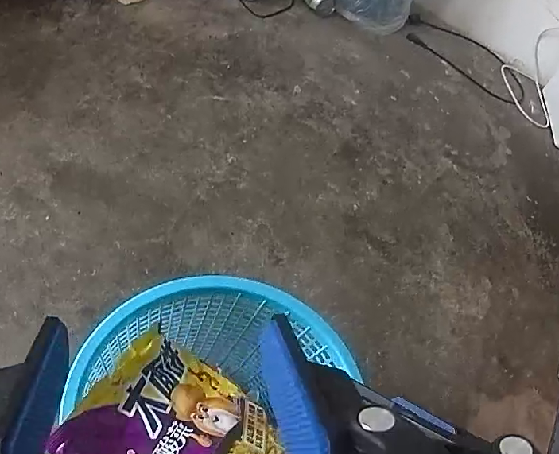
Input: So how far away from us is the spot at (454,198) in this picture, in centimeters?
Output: Close to 89.5 centimeters.
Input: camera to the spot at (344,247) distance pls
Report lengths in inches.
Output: I'd estimate 29.6 inches.
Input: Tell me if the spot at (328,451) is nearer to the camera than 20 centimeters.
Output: Yes
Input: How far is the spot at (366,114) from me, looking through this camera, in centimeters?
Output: Its depth is about 93.2 centimeters.
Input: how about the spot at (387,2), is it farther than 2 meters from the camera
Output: No
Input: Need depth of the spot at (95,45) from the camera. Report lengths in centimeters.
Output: Close to 81.1 centimeters.
